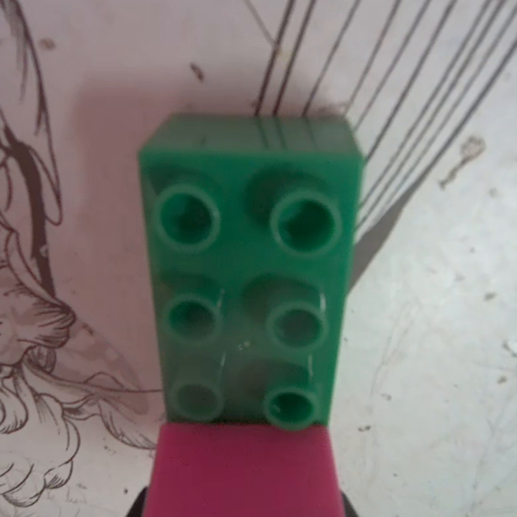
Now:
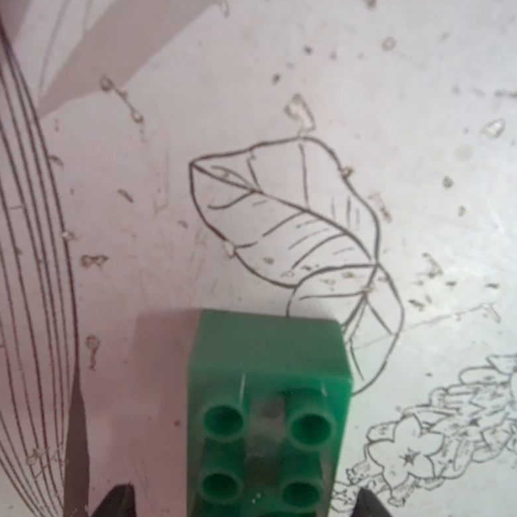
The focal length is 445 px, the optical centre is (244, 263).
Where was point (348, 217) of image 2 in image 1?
out of view
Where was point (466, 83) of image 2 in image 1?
out of view
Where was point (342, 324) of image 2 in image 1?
out of view
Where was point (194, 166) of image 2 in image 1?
out of view
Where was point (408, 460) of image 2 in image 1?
out of view
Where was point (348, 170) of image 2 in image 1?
out of view
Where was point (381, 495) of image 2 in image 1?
out of view
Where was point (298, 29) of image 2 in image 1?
out of view
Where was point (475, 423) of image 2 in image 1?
out of view
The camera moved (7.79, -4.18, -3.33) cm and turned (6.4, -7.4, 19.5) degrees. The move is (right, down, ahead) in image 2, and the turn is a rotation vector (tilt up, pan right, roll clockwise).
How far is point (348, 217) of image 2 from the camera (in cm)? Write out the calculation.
In image 1: out of view, so can't triangulate
Estimated depth ~ 9.1 cm
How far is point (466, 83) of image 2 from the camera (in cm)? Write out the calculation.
In image 1: out of view, so can't triangulate
Estimated depth ~ 7.9 cm
